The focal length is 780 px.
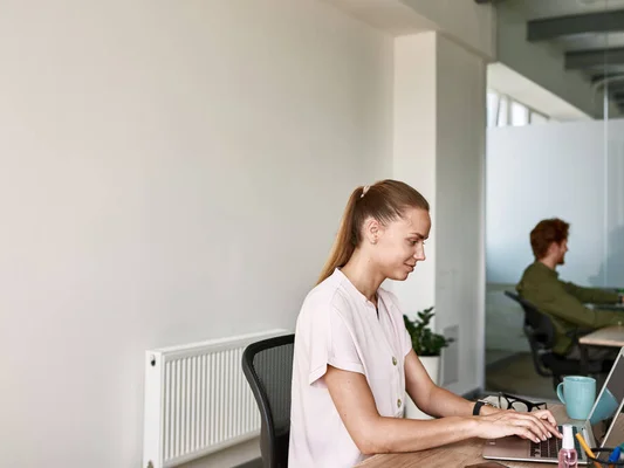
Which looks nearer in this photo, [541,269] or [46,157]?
[46,157]

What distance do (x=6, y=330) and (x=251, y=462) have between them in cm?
172

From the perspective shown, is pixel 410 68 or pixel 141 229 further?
pixel 410 68

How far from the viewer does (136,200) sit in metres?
3.37

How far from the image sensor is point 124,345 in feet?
10.9

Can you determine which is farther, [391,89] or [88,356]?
[391,89]

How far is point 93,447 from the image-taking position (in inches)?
126

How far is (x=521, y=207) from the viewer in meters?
5.95

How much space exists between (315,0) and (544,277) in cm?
218

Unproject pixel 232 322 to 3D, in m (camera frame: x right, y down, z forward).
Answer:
(-0.40, 0.45, 3.95)

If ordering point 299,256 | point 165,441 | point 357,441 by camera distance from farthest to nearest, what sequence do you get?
point 299,256 → point 165,441 → point 357,441

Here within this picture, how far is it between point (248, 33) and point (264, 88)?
0.30 metres

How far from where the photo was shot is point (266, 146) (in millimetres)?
4174

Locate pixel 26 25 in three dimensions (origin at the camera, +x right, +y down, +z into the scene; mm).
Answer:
(-1064, -778, 2892)

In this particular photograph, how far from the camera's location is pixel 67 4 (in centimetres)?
305

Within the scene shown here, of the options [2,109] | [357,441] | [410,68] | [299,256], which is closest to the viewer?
[357,441]

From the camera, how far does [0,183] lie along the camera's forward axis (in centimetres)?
281

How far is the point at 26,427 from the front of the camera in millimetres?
2915

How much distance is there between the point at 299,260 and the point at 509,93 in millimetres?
2593

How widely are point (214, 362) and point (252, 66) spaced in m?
1.54

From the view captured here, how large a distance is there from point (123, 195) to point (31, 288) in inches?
23.3

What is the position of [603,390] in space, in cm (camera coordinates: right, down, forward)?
(77, 41, 206)

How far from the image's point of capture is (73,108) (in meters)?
3.08
